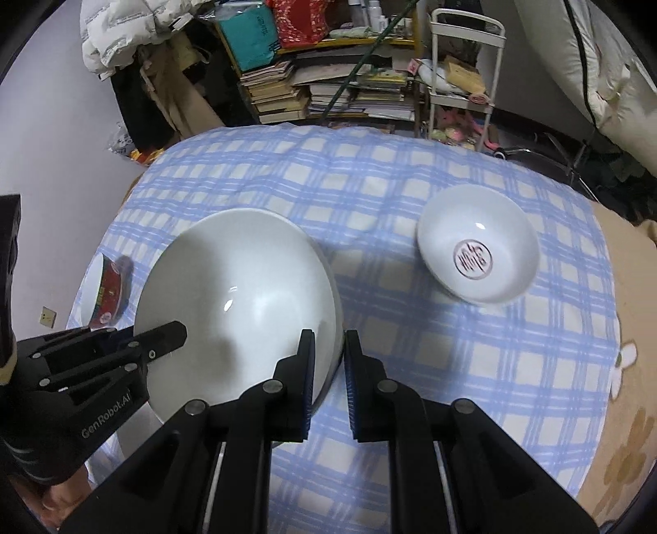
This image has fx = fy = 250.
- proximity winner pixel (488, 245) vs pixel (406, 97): Pixel (488, 245).
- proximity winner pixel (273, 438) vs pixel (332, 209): Pixel (273, 438).
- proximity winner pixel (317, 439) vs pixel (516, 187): Pixel (317, 439).
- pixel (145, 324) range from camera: 135mm.
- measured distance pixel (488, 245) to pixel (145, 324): 296mm.
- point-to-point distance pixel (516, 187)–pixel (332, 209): 241mm.
